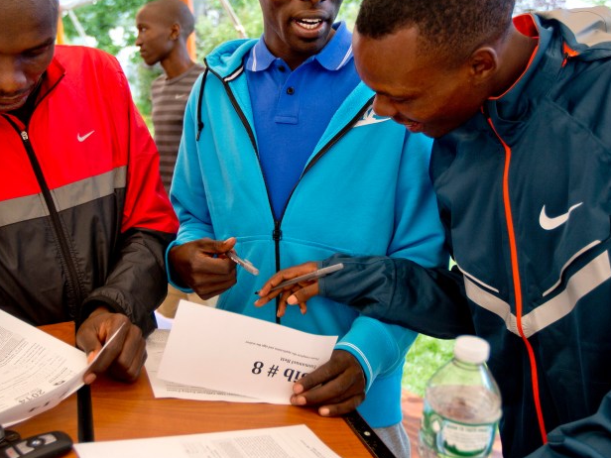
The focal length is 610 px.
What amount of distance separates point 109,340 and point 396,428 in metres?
0.81

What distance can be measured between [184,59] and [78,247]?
270 cm

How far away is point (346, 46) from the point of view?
1462 mm

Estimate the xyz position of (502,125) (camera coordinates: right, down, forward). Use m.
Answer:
(0.30, -0.16, 0.96)

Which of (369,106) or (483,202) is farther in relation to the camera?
(369,106)

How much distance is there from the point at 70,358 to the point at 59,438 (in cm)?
20

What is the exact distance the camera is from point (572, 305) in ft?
2.97

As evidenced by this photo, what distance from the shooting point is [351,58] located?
1.46 meters

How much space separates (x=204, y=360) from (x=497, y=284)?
52 centimetres

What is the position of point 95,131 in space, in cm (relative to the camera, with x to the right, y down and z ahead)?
(-48, -22, 136)

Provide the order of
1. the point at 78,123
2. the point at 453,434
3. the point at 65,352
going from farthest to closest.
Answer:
the point at 78,123, the point at 65,352, the point at 453,434

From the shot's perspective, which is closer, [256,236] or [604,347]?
[604,347]

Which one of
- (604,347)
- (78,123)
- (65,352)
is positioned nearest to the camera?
(604,347)

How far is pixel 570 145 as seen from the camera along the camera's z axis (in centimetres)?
90

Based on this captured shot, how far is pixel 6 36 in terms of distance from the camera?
107 centimetres

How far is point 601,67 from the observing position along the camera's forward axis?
90 centimetres

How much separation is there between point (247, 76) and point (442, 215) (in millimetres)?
629

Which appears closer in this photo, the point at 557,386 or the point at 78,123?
the point at 557,386

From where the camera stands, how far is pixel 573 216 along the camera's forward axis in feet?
2.90

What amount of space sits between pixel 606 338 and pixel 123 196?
102 centimetres

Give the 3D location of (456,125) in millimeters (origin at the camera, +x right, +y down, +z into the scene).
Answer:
(251, -174, 1033)

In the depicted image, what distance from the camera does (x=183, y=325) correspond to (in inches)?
43.0

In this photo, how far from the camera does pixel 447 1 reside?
35.2 inches
